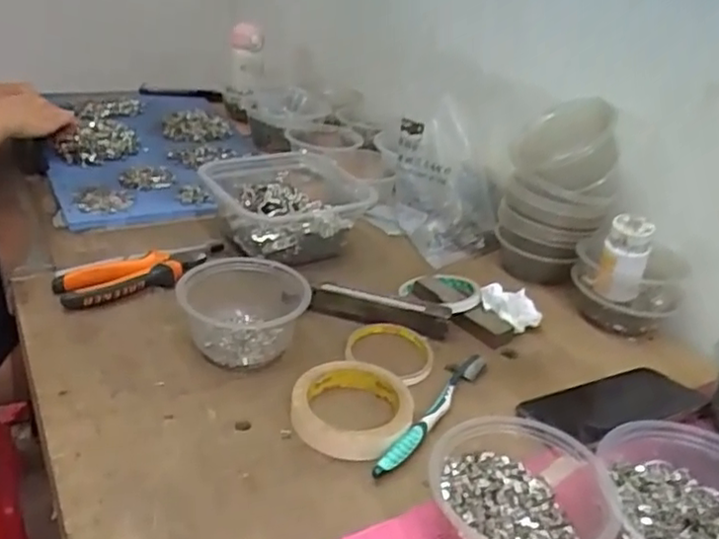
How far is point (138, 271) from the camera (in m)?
0.68
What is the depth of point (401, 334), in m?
0.62
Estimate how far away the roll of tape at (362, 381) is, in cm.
54.6
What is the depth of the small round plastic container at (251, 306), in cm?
61.8
